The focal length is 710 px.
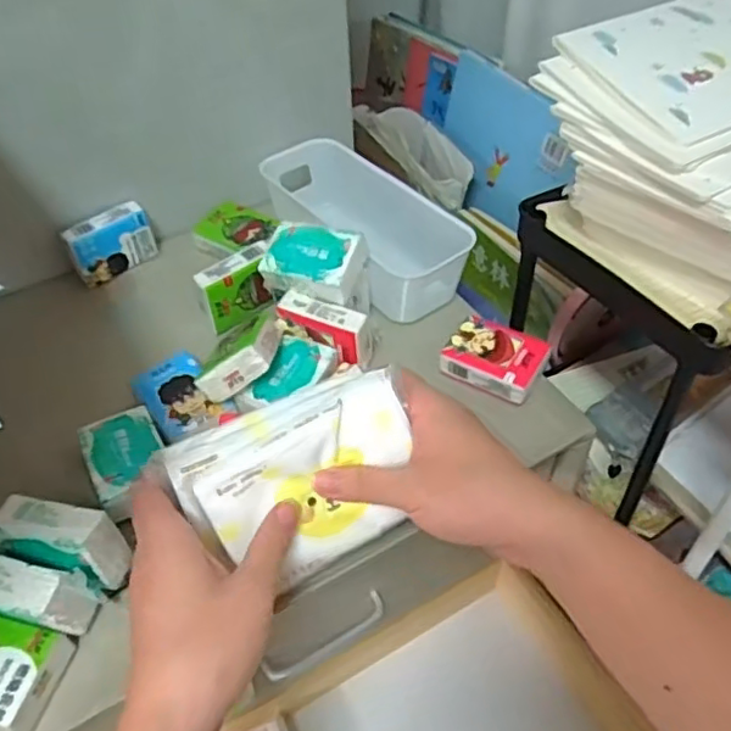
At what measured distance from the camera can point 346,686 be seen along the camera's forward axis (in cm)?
67.6

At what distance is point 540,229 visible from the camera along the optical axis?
0.574 m

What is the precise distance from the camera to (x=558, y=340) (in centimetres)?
76.7

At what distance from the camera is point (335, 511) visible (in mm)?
434

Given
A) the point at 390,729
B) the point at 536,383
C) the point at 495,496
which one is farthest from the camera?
the point at 390,729

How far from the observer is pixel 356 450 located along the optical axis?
42.6cm

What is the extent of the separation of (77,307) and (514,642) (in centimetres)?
52.7

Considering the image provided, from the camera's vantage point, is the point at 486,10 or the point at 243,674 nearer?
the point at 243,674

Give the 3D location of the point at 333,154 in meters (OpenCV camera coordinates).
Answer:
(-0.031, -0.204, 0.684)

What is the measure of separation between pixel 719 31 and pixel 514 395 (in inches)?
12.14

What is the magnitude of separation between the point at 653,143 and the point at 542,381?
19.4 centimetres

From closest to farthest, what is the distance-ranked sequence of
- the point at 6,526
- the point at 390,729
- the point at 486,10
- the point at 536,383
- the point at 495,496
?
the point at 495,496 → the point at 6,526 → the point at 536,383 → the point at 390,729 → the point at 486,10

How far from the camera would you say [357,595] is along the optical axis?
0.536 meters

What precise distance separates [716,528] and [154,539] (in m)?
0.405

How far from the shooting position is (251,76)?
694mm

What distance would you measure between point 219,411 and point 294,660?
19.2 cm

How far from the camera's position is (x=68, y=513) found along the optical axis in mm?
429

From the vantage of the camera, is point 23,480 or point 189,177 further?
point 189,177

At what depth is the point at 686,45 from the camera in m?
0.513

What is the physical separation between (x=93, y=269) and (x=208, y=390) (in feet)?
0.684

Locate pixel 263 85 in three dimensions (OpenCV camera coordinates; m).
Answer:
(-0.100, -0.276, 0.699)

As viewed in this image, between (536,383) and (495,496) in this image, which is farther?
(536,383)

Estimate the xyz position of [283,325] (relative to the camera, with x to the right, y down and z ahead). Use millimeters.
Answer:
(-66, -32, 565)
